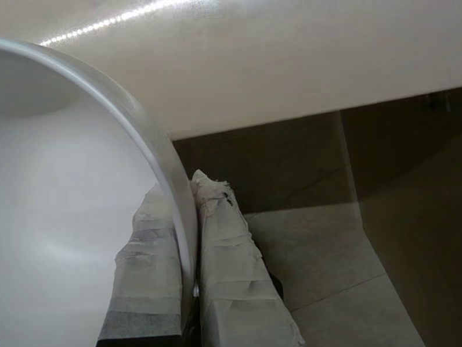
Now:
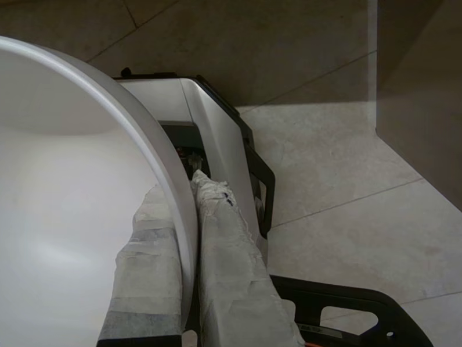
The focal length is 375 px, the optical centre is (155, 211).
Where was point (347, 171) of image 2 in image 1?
[346, 260]
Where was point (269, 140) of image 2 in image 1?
[273, 240]
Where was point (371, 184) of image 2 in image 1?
[369, 270]
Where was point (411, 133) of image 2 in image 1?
[387, 258]
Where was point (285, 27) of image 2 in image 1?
[271, 150]
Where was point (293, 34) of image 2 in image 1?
[278, 154]
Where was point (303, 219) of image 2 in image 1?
[314, 304]
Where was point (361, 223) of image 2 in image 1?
[368, 303]
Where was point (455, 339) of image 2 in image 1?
out of view
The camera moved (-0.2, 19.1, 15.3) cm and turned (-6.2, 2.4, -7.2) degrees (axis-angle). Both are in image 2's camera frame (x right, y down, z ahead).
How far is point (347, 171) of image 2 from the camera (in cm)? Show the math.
Same point in image 1: (346, 260)
Lens distortion: small
With the camera's turn undone = (346, 260) rotated by (6.2, -2.4, 7.2) degrees = (320, 240)
Shift in y = 240 - 171 = 69 px
Pixels from centre = 240 - 211 = 29 px
Depth = (focal length * move down - pixels from centre * move ahead) / shift = (375 * 19.1 - 29 * 15.3) / 69 = (7162.5 - 443.7) / 69 = 6718.8 / 69 = 97.4 cm
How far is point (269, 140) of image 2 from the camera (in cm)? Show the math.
Same point in image 1: (273, 240)
Lens distortion: small
With the camera's turn undone = (273, 240) rotated by (6.2, -2.4, 7.2) degrees = (254, 213)
Shift in y = 213 - 140 = 73 px
Pixels from centre = 213 - 211 = 2 px
Depth = (focal length * move down - pixels from centre * move ahead) / shift = (375 * 19.1 - 2 * 15.3) / 73 = (7162.5 - 30.6) / 73 = 7131.9 / 73 = 97.7 cm
